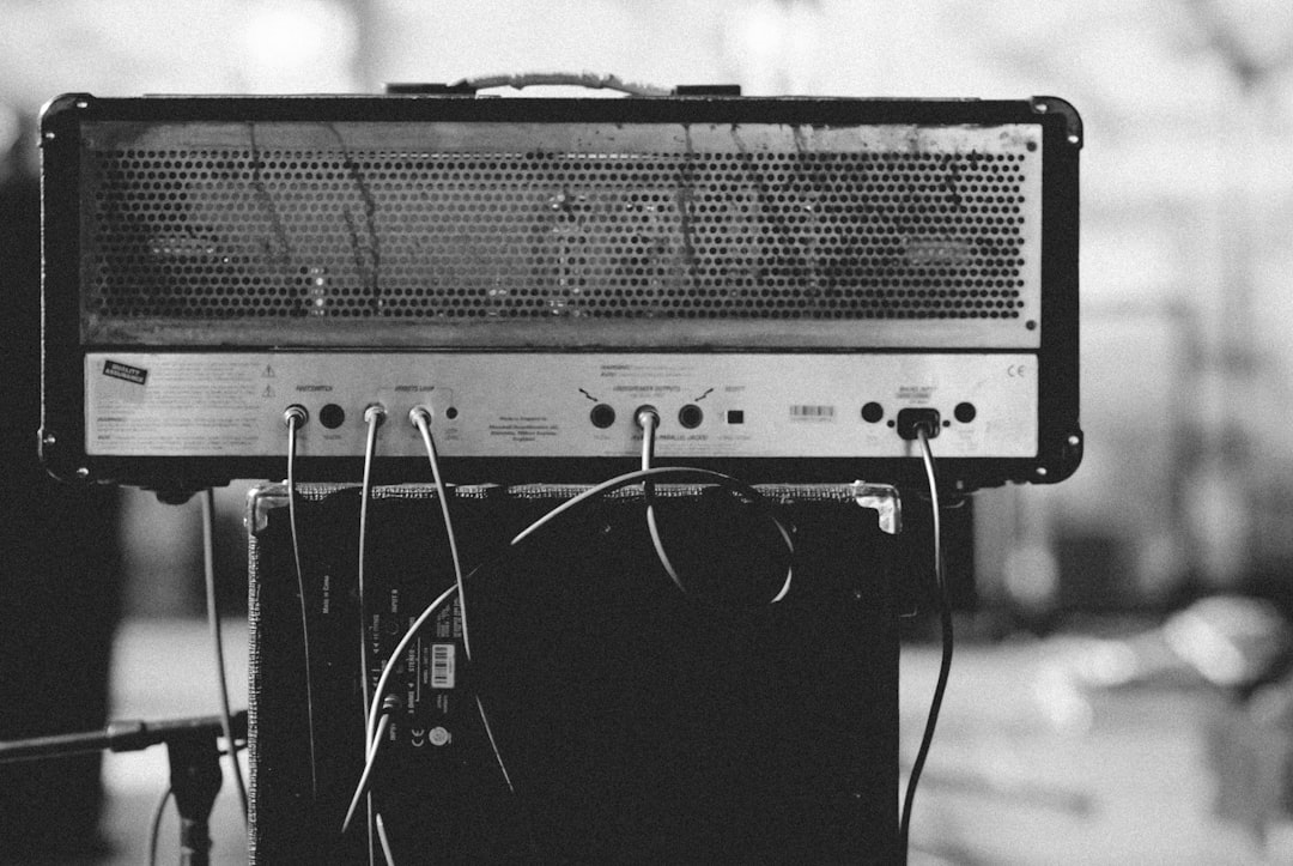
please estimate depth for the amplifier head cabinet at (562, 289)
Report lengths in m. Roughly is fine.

1.27 m.

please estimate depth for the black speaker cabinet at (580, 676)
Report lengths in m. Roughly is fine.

1.24 m.

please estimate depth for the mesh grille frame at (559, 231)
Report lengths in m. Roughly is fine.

1.27 m.

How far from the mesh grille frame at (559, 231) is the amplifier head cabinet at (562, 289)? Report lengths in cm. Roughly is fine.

4 cm.

